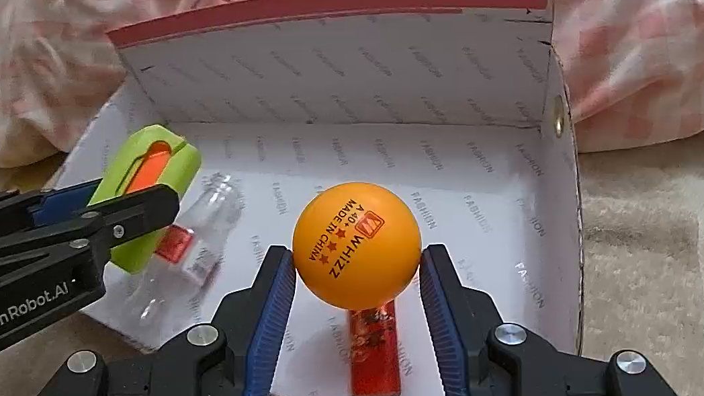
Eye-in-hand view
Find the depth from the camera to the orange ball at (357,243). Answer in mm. Somewhere near 108 millimeters.
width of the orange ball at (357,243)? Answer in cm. It measures about 3.7 centimeters.
